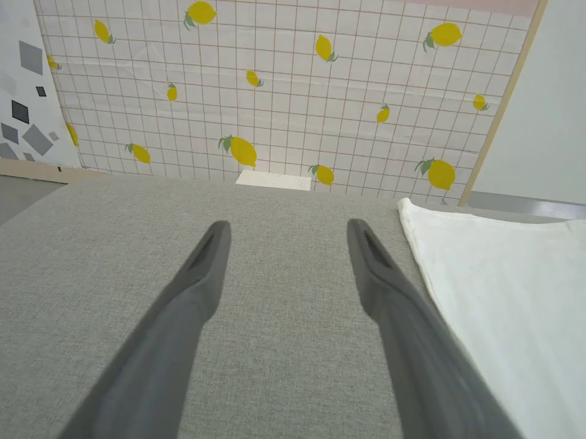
**Question:** depth of the spot at pixel [282, 155]
I need it in centimetres. Leave out the unit.
**Answer:** 92.2

**Question:** Camera distance of the spot at pixel [279, 101] in centimetres? Leave out the unit.
**Answer:** 83.1

**Question:** What is the depth value of the spot at pixel [564, 280] in centimetres? Leave out the unit.
**Answer:** 29.7

**Question:** Is the camera more than 60 cm away from the spot at pixel [395, 210]?
**Answer:** no

**Question:** Tell me the distance from the camera to the spot at pixel [82, 223]. I need it in centimetres. Leave out the unit.
**Answer:** 33.0

